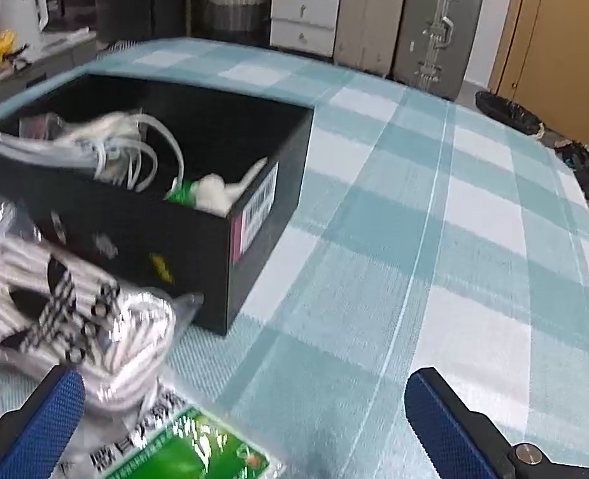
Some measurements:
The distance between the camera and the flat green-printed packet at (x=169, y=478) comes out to 122 millimeters.
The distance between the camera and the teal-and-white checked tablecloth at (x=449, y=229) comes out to 276 millimeters.
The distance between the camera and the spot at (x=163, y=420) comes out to 139 millimeters.
